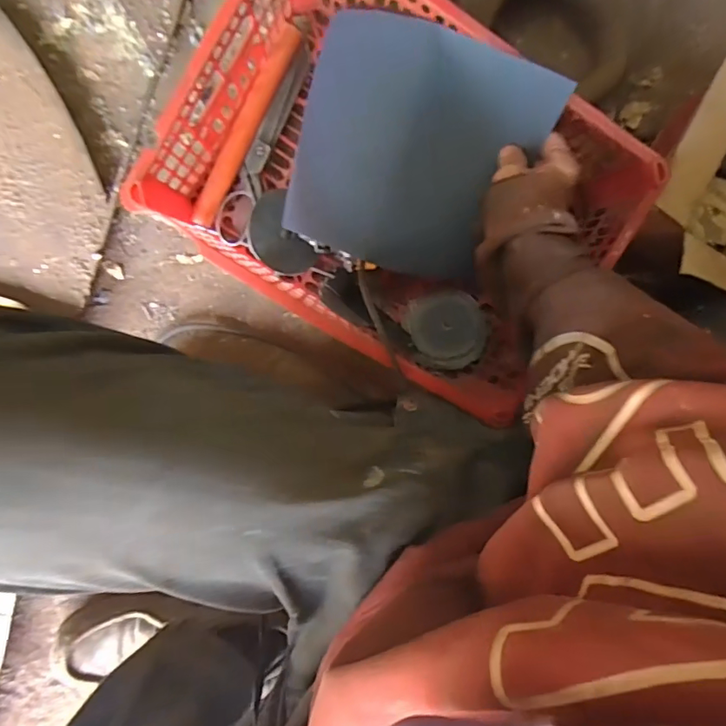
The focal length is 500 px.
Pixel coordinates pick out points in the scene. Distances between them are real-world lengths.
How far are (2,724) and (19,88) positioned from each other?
2.321 feet

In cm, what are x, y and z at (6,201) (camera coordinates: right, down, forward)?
(-38.0, -17.2, 53.3)

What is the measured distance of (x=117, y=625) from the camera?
550mm

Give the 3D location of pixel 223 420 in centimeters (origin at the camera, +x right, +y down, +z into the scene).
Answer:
(-6.8, 2.8, 24.5)

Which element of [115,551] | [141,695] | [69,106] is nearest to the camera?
[115,551]

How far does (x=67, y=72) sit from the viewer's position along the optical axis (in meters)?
0.547

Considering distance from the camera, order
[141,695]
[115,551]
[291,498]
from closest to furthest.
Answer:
[115,551] < [291,498] < [141,695]

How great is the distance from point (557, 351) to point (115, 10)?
584mm

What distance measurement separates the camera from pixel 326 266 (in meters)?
0.601

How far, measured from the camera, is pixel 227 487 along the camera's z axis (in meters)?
0.238

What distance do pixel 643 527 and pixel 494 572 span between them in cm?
7.8

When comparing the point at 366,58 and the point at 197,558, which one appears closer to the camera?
the point at 197,558

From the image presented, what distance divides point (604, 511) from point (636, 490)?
0.017 meters

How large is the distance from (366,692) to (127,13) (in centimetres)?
66.6

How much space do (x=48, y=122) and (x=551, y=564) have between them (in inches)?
24.62

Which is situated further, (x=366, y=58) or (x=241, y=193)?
(x=241, y=193)

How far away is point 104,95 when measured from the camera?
0.555 metres

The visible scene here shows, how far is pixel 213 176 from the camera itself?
546mm

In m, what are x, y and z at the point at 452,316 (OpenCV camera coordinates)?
(0.107, -0.055, 0.596)

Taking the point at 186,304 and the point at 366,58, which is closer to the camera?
the point at 366,58

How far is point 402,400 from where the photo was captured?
533 millimetres

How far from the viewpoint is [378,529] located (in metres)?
0.291

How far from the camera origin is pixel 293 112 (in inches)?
22.02
